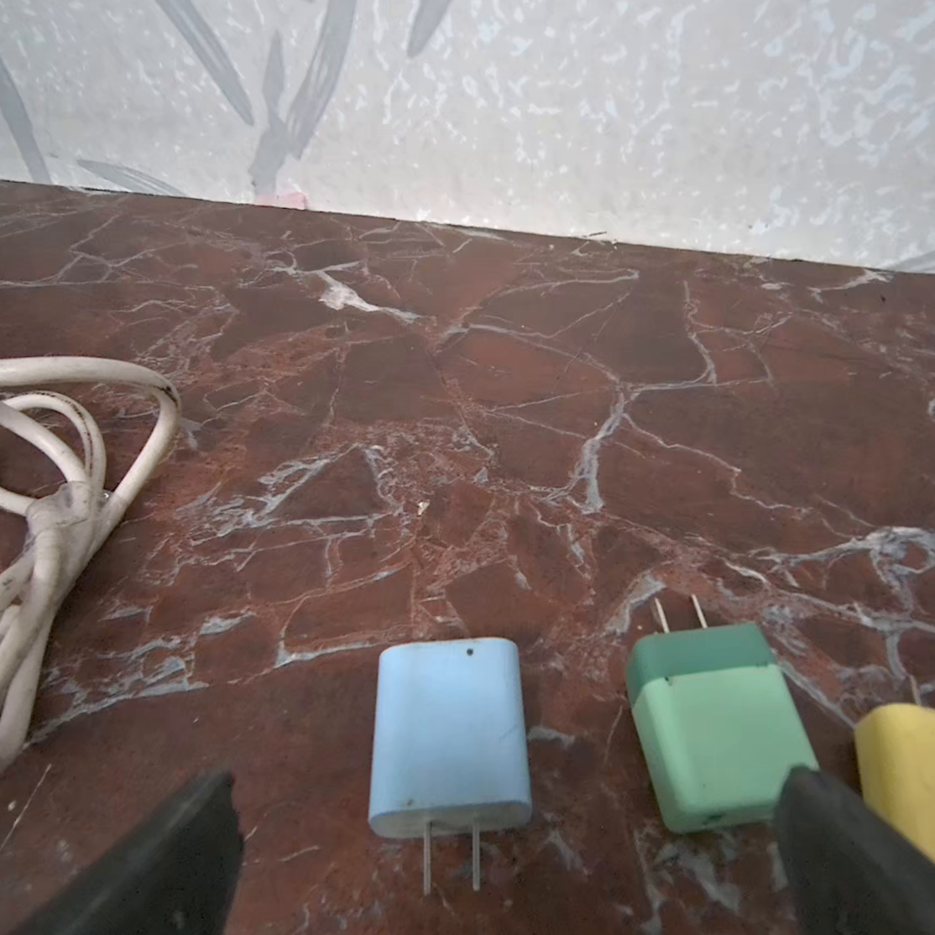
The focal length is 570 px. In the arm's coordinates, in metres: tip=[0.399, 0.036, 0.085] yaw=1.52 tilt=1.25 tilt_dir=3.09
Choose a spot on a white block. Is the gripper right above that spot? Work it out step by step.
White block: at (451, 778)
Spot straight below the gripper: (511, 899)
Offset right in the picture ≈ -0.015 m
Offset up in the picture ≈ 0.018 m
Picture right, in the arm's axes = (cos(yaw), sin(yaw)) = (cos(1.52), sin(1.52)) = (0.051, 0.999)
Picture up, in the arm's axes = (-sin(yaw), cos(yaw)) = (-0.999, 0.051)
Move = offset right · picture right + offset up · picture up = -0.015 · (0.051, 0.999) + 0.018 · (-0.999, 0.051) = (-0.019, -0.014) m
New position = tip + move = (0.399, 0.036) + (-0.019, -0.014) = (0.380, 0.022) m
Length of the move = √((-0.019)² + (-0.014)²) = 0.024 m
Lined up (within 0.02 m)? 0.024 ≥ 0.02, so no
